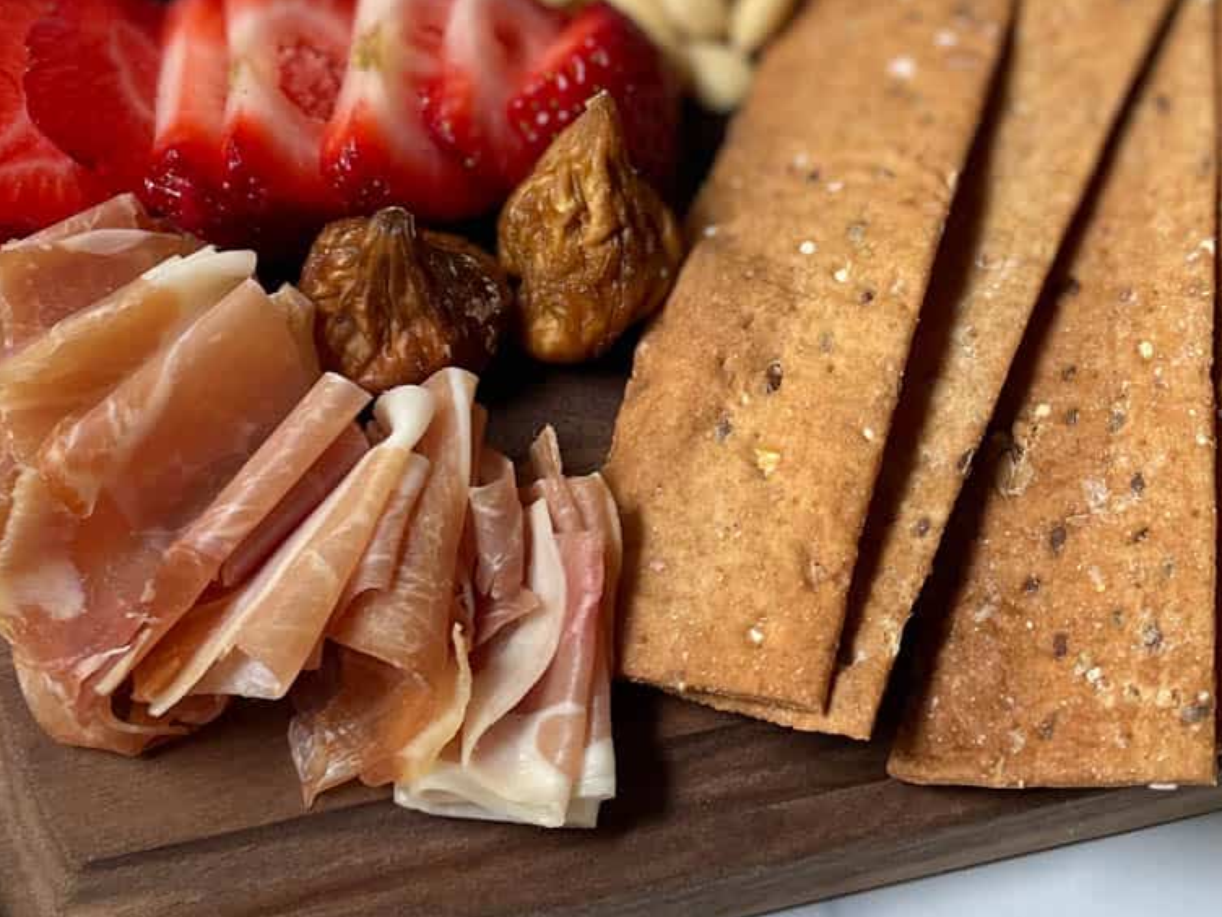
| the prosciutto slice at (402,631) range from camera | 404 mm |
